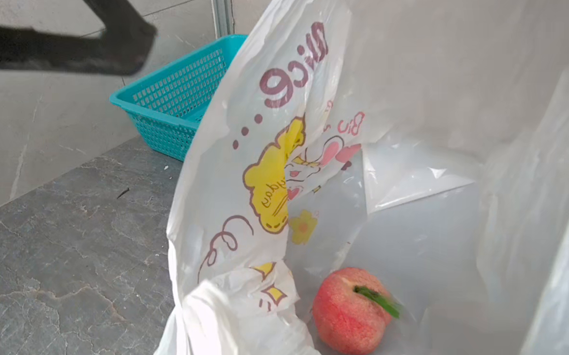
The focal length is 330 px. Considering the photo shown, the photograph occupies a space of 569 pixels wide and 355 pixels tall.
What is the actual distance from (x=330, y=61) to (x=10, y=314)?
42.8 centimetres

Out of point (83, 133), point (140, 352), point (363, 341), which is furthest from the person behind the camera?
point (83, 133)

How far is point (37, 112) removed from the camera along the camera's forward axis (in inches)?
22.10

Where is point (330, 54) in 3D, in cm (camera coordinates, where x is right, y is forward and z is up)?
(2.4, 19.9, 6.5)

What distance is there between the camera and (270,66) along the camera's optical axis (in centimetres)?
17.7

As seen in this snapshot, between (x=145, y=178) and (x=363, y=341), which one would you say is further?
(x=145, y=178)

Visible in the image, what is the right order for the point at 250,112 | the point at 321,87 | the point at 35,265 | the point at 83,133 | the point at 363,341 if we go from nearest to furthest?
the point at 250,112
the point at 321,87
the point at 363,341
the point at 35,265
the point at 83,133

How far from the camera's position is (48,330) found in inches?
12.42

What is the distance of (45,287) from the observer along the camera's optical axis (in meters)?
0.36

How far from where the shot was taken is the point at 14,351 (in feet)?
0.97

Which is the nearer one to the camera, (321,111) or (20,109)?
(321,111)

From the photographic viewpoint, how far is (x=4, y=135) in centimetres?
52.8

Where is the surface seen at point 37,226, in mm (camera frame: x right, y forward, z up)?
(-378, 439, -69)

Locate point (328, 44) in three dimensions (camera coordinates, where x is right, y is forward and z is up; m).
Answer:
(0.022, 0.195, 0.069)

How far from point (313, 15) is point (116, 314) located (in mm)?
337

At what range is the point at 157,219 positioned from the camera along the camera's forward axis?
450 mm

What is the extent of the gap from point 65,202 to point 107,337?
10.68 inches

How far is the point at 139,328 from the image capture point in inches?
12.66

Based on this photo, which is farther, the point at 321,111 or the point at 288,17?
the point at 321,111

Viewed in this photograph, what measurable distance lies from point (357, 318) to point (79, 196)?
46.7 centimetres

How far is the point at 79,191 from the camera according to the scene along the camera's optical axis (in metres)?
0.50

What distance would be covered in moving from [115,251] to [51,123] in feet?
1.16

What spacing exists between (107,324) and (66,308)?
0.206 feet
